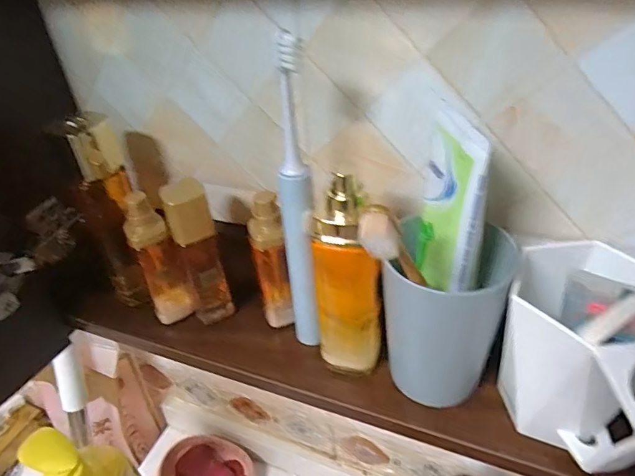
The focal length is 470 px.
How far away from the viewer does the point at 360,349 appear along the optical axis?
0.328 meters

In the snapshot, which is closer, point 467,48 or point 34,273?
point 467,48

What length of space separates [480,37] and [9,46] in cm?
38.5

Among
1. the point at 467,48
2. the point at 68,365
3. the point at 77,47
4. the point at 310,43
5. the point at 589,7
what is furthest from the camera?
the point at 68,365

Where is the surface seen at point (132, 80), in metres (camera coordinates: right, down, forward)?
(-0.140, -0.120, 0.357)

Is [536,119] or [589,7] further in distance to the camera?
[536,119]

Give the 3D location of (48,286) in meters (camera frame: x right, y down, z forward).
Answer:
(-0.223, 0.040, 0.389)

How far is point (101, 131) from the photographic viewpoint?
13.11 inches

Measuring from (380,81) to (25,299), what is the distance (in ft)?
1.050

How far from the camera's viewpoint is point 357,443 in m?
0.547

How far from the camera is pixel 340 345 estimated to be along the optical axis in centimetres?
33.4

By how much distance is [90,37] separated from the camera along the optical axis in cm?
34.8

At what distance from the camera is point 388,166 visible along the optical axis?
31.5 cm

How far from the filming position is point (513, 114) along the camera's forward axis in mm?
264

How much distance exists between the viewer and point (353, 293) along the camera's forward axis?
0.981ft

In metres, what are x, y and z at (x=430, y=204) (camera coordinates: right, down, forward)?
(0.064, -0.019, 0.271)

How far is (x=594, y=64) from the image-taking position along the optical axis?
9.26 inches

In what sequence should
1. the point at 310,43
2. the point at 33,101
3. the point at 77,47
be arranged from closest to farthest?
1. the point at 310,43
2. the point at 77,47
3. the point at 33,101

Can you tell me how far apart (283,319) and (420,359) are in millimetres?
117

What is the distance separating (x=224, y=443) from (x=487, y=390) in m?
0.419

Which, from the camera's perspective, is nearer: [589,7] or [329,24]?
[589,7]

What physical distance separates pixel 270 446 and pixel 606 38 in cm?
57.8

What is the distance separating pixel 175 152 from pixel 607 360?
0.327 m
